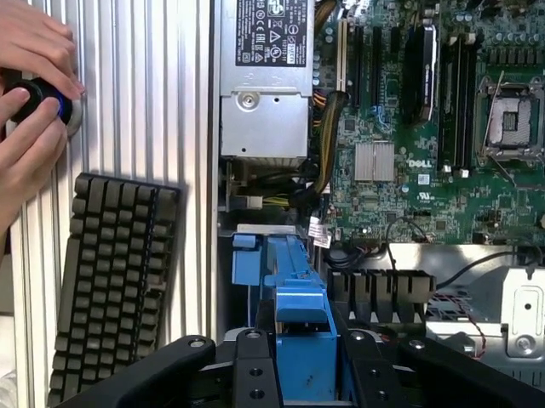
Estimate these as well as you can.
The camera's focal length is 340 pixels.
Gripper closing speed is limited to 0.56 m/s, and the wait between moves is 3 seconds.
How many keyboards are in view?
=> One keyboard
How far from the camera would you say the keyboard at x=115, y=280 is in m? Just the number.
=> 0.391
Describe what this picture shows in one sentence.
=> A blue and black gripper is in front of an opened computer with a green circuit board, while a keyboard lies on a ridged metal surface at the left and a person's hands hold a dark object above it.
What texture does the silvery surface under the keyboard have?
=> Long parallel ridges
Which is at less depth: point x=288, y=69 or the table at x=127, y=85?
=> point x=288, y=69
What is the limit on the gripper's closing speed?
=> The gripper's closing speed is limited to 0.56 m/s.
